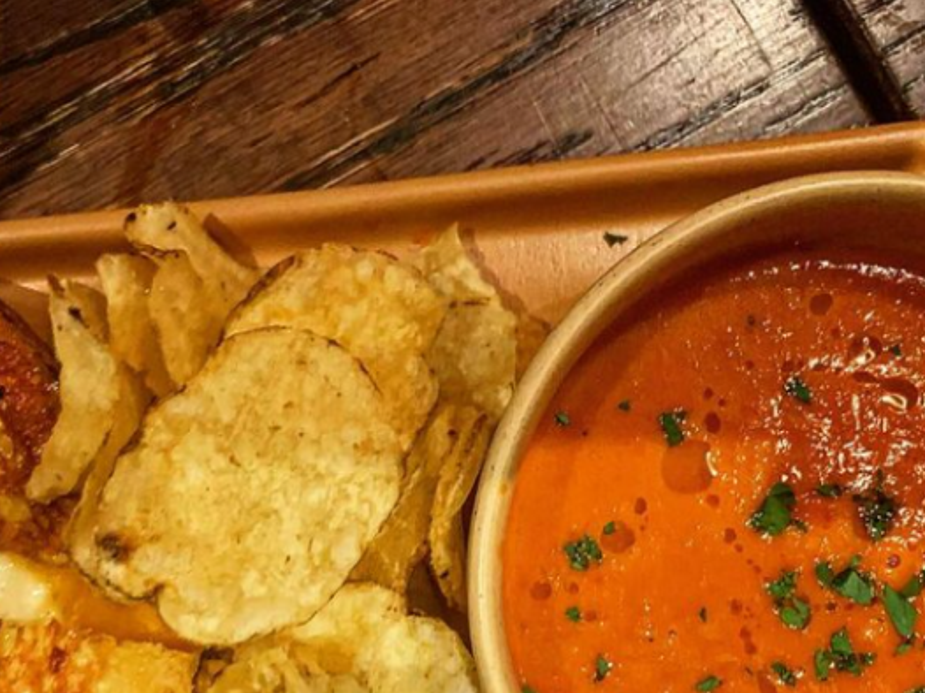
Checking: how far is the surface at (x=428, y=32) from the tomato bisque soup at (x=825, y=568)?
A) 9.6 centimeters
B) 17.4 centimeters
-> B
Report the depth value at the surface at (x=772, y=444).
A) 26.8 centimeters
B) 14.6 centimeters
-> A
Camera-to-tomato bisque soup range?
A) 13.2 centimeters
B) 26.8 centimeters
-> B
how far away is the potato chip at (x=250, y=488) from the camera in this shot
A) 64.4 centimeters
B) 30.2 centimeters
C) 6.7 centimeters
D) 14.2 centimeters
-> B
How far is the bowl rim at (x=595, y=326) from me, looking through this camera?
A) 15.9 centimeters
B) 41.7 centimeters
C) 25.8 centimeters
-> C
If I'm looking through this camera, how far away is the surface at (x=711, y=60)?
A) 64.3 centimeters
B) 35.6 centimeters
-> B
